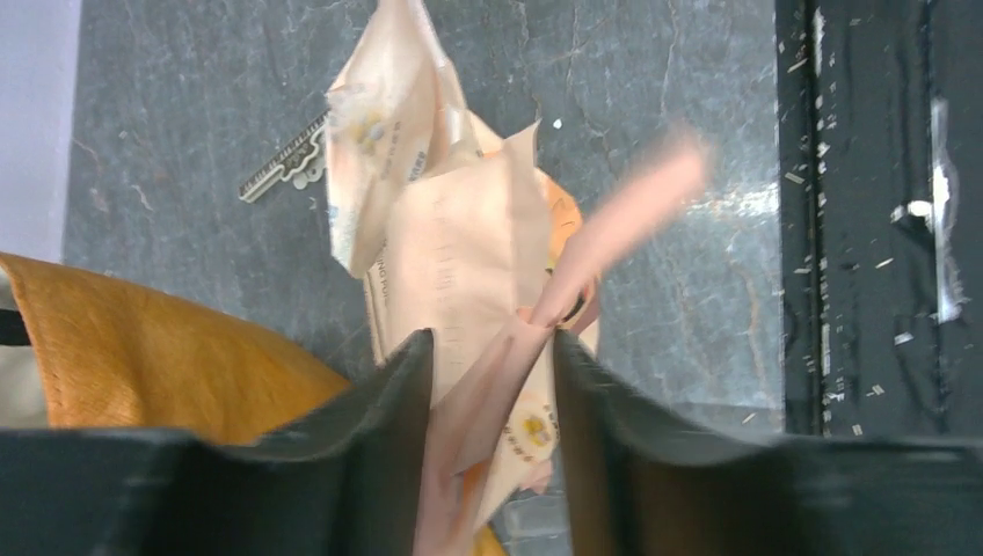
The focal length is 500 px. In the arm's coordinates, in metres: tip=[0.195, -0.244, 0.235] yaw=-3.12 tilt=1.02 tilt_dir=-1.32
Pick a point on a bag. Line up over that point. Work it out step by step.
Bag: at (464, 255)
Spot straight below the gripper: (501, 341)
Gap right in the picture ≈ -0.014 m
Gap up in the picture ≈ 0.027 m
Picture right, in the arm's axes = (cos(yaw), sin(yaw)) = (cos(-3.12), sin(-3.12)) = (-1.000, -0.022)
Picture up, in the arm's axes = (-sin(yaw), cos(yaw)) = (0.022, -1.000)
Move = gap right × picture right + gap up × picture up = -0.014 × (-1.000, -0.022) + 0.027 × (0.022, -1.000) = (0.015, -0.027) m
New position = tip + move = (0.195, -0.244) + (0.015, -0.027) = (0.210, -0.271) m
Distance to move = √(0.015² + (-0.027)²) = 0.031 m
Lined up to begin with (within 0.02 m)? 0.031 ≥ 0.02, so no
